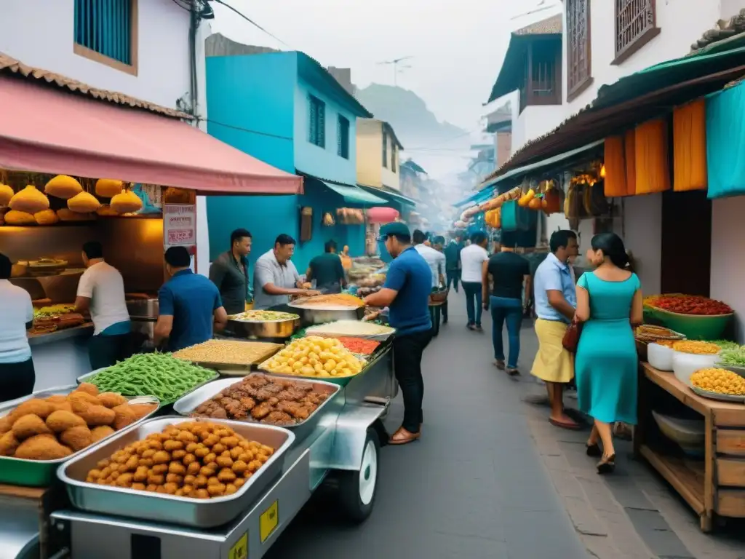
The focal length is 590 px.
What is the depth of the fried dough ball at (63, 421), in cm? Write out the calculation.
Endpoints: (47, 426), (81, 417)
Physical size ≈ 17.3 cm
Size in pixels = √((81 − 47)² + (426 − 417)²) = 35 px
Distance from the camera = focal length × physical size ÷ size in pixels = 590 × 17.3 ÷ 35 = 291.6 cm
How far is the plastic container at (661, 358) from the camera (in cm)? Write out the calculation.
Endpoints: (660, 343), (660, 370)
Physical size ≈ 22.6 cm
Size in pixels = 370 − 343 = 27 px
Distance from the camera = focal length × physical size ÷ size in pixels = 590 × 22.6 ÷ 27 = 493.9 cm
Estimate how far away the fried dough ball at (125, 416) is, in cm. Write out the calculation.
Endpoints: (112, 424), (135, 414)
Physical size ≈ 14.4 cm
Size in pixels = √((135 − 112)² + (424 − 414)²) = 25 px
Distance from the camera = focal length × physical size ÷ size in pixels = 590 × 14.4 ÷ 25 = 339.8 cm
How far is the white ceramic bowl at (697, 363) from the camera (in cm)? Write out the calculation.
Endpoints: (672, 361), (717, 361)
Physical size ≈ 34.7 cm
Size in pixels = 717 − 672 = 45 px
Distance from the camera = focal length × physical size ÷ size in pixels = 590 × 34.7 ÷ 45 = 455.0 cm
